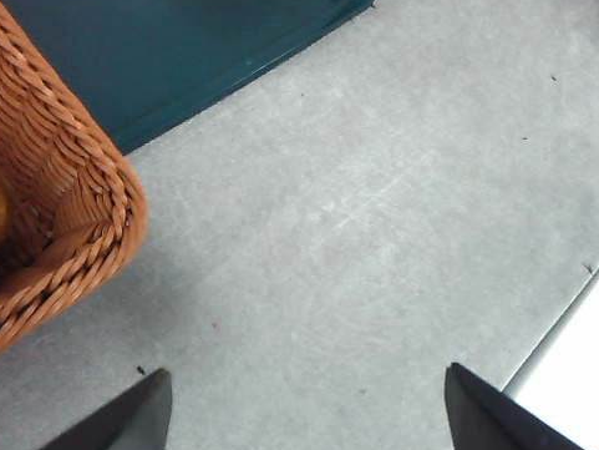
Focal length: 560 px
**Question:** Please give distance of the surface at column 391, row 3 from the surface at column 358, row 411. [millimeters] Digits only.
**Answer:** 294

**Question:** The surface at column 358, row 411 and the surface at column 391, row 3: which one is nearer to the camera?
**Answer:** surface at column 358, row 411

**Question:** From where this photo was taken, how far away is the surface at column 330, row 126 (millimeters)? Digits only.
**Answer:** 370

